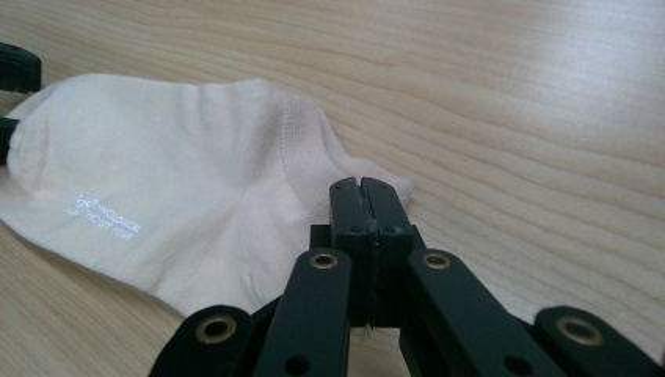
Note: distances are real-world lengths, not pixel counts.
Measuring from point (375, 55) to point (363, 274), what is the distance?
0.13 metres

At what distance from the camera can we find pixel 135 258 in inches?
4.40

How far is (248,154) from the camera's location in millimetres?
134

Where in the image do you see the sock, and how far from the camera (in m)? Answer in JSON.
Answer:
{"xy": [181, 181], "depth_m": 0.135}

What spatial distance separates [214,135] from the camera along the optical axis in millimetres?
145

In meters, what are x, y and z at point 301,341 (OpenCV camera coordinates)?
(-0.004, 0.023, 0.052)

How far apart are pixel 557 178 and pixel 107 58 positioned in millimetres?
248

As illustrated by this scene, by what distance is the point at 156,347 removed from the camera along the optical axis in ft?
0.38

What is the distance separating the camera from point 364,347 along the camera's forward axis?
0.349 feet

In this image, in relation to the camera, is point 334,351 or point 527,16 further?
point 527,16

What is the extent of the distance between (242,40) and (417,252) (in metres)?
0.17

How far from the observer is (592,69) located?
15.0cm

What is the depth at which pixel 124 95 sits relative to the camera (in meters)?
0.17

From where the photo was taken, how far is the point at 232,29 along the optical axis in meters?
0.20

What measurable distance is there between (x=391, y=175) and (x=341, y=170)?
2.3cm

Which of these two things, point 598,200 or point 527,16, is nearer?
point 598,200

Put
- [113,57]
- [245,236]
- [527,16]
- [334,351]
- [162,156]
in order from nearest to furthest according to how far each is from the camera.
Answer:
1. [334,351]
2. [245,236]
3. [162,156]
4. [527,16]
5. [113,57]

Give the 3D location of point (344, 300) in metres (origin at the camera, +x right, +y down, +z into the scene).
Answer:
(0.002, 0.020, 0.060)
